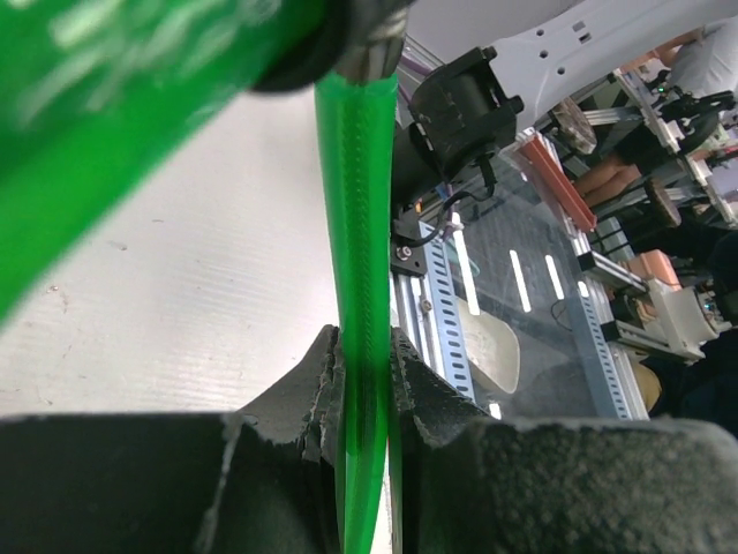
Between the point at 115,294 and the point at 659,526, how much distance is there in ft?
0.879

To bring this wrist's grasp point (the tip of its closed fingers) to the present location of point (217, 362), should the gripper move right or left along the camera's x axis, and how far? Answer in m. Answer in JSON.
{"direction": "left", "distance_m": 0.091}

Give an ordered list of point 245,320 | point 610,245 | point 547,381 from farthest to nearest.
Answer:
point 610,245, point 547,381, point 245,320

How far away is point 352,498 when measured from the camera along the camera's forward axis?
0.113m

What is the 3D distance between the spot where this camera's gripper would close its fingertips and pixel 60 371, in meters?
0.164

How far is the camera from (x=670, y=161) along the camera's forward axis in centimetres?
278.4

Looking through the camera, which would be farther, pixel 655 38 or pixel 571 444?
pixel 655 38

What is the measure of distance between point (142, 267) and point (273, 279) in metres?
0.088

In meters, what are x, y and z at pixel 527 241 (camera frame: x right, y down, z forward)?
(0.229, -0.058, 0.653)

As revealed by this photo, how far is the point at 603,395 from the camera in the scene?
628 millimetres

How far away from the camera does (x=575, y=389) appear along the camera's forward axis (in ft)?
1.894

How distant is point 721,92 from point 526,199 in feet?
8.809

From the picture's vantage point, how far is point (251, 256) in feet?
1.037

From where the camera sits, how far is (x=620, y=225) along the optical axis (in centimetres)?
335.7

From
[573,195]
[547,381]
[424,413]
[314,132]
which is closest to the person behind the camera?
[424,413]

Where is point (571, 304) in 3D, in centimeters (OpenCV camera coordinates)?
(30.2, 3.4, 67.4)

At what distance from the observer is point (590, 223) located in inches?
32.64

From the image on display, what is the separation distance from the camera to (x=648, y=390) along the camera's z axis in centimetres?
90.1

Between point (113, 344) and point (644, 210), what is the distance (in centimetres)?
366.2

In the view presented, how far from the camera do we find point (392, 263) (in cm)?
41.0

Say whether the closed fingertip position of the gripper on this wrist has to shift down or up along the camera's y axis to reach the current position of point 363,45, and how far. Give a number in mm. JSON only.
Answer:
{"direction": "up", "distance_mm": 50}

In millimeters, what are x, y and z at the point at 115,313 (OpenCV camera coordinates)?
(-137, 17, 242)

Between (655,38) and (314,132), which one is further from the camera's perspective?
(314,132)

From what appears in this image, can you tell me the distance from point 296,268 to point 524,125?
8.20 inches

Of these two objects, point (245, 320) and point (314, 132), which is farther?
point (314, 132)

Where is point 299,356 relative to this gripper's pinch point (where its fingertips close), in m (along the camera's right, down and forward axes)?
(-0.048, 0.033, 0.161)

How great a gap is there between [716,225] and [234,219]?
3.922 metres
